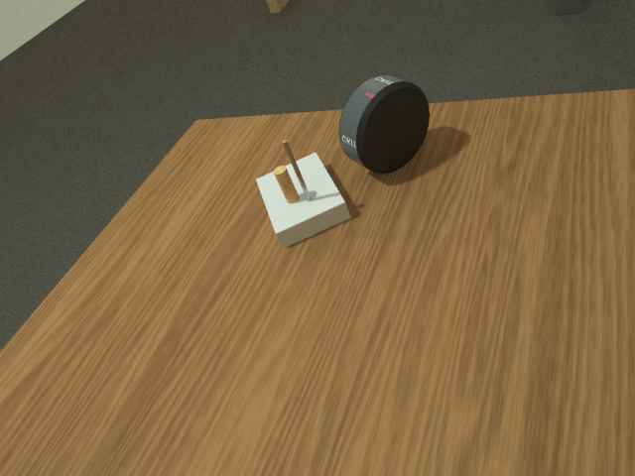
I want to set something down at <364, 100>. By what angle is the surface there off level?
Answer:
24°.
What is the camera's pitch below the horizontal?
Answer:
41°.
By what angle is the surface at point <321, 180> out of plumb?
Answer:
90°.
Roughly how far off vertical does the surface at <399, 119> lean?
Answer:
0°.
